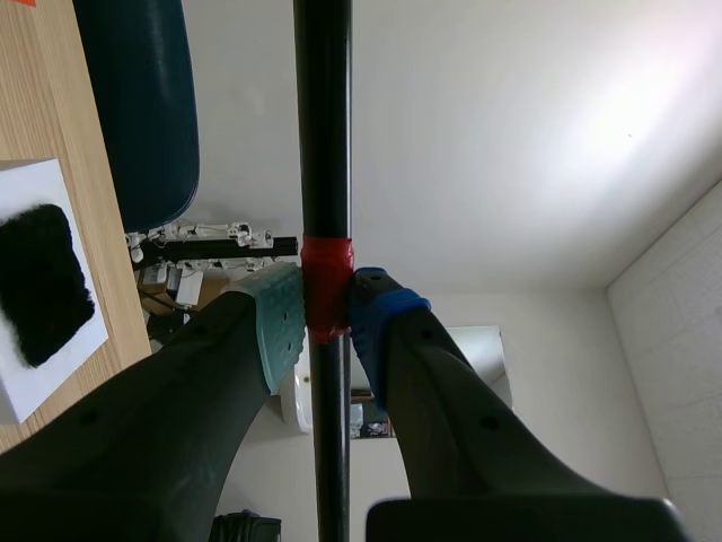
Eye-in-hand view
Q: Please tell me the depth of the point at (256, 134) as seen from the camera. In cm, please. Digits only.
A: 150
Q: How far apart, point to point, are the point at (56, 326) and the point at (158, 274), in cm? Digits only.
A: 193
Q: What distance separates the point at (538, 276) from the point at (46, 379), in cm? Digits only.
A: 252
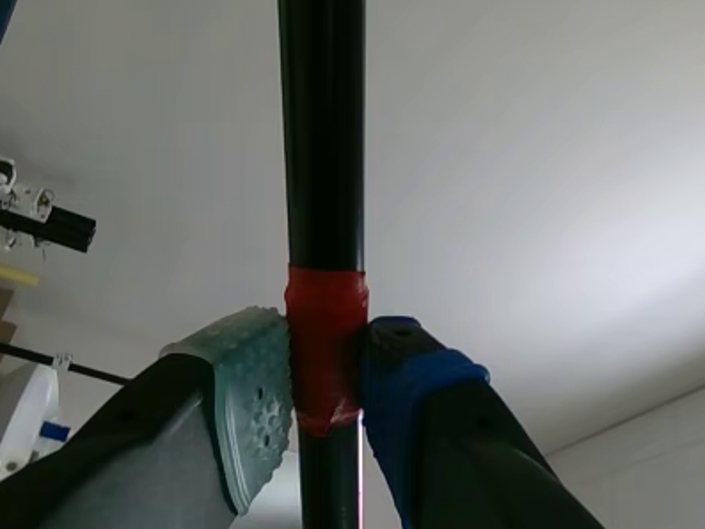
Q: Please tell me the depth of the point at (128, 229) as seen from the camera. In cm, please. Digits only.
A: 183
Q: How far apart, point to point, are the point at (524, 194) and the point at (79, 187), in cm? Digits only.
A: 105
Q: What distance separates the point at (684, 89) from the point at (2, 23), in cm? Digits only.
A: 113
